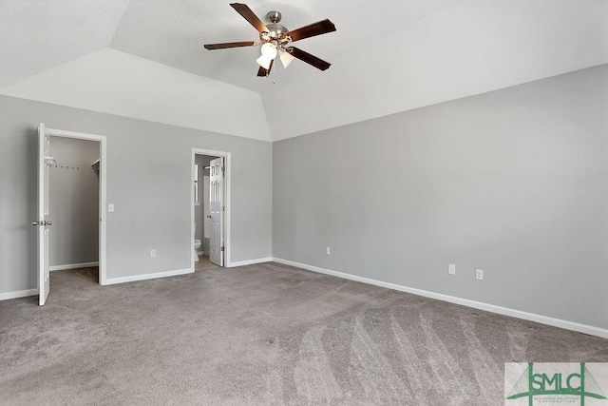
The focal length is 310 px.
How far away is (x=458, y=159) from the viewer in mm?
3580

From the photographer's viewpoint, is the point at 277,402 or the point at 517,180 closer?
the point at 277,402

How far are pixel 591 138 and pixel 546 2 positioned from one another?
4.04ft

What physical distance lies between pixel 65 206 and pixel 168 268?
239cm

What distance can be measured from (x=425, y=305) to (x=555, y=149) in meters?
2.04

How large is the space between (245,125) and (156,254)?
264 centimetres

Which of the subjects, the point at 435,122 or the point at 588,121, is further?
the point at 435,122

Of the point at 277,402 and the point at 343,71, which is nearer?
the point at 277,402

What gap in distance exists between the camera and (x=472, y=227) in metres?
3.47

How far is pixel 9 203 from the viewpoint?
3.67 metres

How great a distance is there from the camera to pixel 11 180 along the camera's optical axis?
3.68 m

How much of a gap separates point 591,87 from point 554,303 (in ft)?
6.61

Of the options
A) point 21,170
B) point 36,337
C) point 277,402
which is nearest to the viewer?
point 277,402

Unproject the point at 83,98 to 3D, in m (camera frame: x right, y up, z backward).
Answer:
(-2.89, 1.37, -4.03)

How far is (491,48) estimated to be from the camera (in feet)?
9.68

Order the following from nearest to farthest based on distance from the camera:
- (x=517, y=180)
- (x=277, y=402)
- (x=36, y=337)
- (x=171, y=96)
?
(x=277, y=402)
(x=36, y=337)
(x=517, y=180)
(x=171, y=96)

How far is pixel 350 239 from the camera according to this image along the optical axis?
4.75 m

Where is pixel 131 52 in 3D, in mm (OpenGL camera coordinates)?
(-2036, 1773, -3639)

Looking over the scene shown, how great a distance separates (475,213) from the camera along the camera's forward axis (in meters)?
3.45

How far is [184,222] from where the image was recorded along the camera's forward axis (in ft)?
16.6

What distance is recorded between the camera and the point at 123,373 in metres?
2.09

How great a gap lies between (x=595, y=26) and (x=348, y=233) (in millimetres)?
3402

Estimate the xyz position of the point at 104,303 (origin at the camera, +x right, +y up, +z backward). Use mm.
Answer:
(-2282, -1149, -3516)
